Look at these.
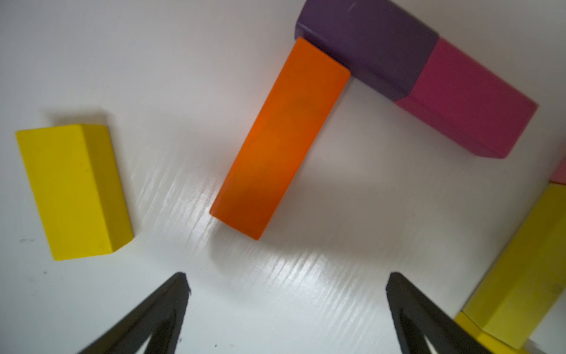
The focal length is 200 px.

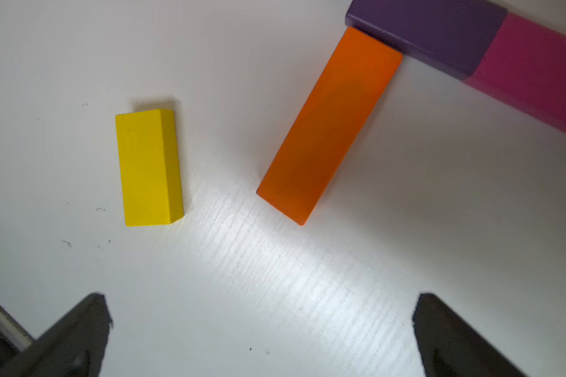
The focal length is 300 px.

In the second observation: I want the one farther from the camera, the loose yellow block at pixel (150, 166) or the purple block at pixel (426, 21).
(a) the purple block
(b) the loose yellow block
(b)
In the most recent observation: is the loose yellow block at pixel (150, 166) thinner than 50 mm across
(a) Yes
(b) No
(a)
